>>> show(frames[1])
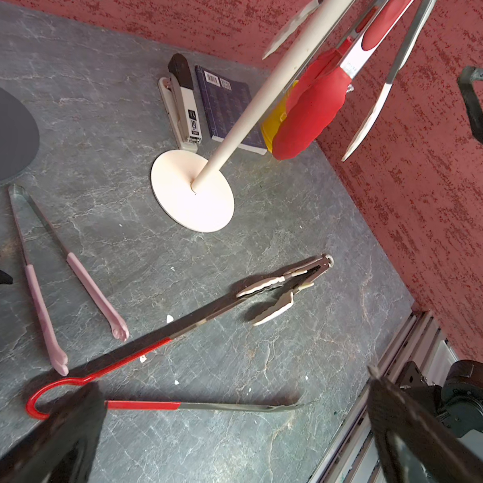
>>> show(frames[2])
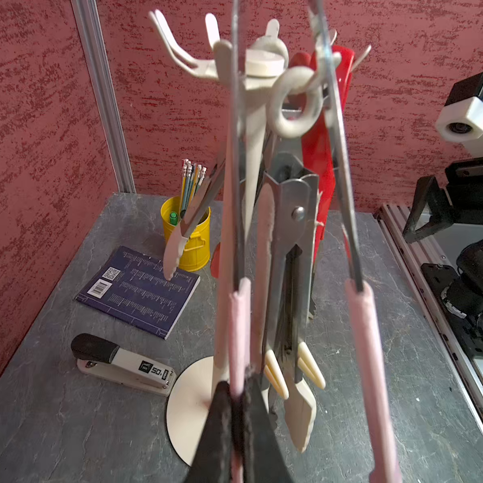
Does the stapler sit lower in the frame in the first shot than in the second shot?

no

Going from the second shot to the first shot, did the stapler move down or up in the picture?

up

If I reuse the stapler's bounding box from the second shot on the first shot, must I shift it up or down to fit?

up

